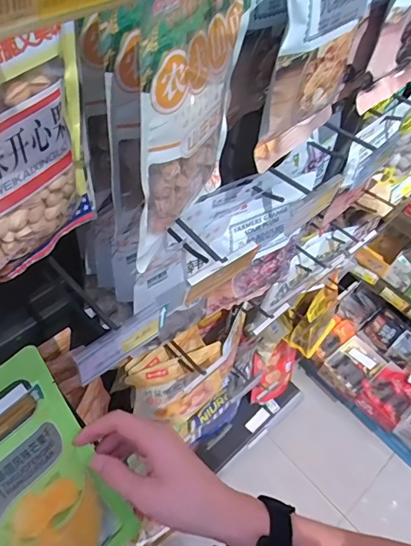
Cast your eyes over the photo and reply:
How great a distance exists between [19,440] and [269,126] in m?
0.35

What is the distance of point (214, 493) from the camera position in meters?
0.39

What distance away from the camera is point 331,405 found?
1719mm

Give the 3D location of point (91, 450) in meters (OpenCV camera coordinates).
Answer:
(-0.107, 0.167, 0.417)

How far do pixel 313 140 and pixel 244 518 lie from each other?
18.23 inches

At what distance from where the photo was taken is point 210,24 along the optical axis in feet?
0.98

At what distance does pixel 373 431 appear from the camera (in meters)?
1.71

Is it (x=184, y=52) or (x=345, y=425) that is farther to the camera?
(x=345, y=425)

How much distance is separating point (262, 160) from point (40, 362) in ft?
0.93

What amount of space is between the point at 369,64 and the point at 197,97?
307 millimetres

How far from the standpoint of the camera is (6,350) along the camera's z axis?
2.132 ft

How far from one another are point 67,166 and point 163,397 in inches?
19.31

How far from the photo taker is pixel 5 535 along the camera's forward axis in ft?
1.20

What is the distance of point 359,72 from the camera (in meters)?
0.53

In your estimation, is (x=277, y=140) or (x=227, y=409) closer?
(x=277, y=140)

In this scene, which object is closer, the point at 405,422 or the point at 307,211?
the point at 307,211

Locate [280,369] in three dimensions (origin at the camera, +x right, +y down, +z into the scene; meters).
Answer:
(0.256, 0.331, 1.564)

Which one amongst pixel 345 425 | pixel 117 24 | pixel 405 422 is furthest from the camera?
pixel 345 425

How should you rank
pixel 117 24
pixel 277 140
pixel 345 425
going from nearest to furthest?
1. pixel 117 24
2. pixel 277 140
3. pixel 345 425

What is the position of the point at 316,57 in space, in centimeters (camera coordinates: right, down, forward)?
(9.6, -18.9, 39.1)

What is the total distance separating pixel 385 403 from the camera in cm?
158.3

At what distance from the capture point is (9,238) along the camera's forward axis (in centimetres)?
29.9

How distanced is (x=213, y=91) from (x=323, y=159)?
377mm
